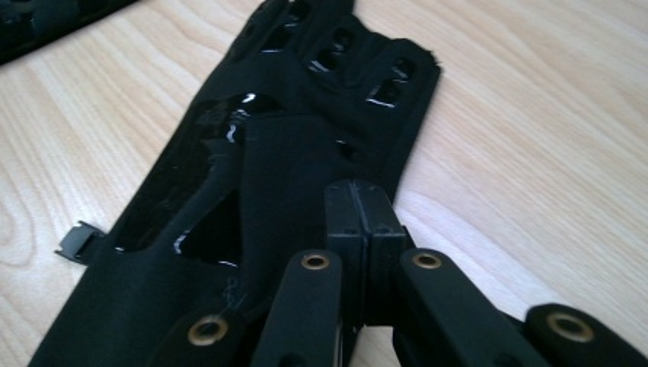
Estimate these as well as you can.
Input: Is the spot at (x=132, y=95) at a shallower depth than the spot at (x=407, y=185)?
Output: no
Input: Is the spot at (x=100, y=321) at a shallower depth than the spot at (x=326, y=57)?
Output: yes
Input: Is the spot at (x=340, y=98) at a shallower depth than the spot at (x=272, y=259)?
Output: no
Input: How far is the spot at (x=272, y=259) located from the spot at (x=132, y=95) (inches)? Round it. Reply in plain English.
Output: The spot at (x=272, y=259) and the spot at (x=132, y=95) sit about 5 inches from each other.
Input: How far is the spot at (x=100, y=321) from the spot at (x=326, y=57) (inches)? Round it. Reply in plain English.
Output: The distance of the spot at (x=100, y=321) from the spot at (x=326, y=57) is about 5 inches.
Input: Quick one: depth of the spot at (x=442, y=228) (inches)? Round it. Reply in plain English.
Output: Relative to the camera, the spot at (x=442, y=228) sits at a depth of 5 inches.
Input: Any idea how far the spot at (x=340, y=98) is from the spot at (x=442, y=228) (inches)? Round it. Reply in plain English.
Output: The spot at (x=340, y=98) and the spot at (x=442, y=228) are 3 inches apart.
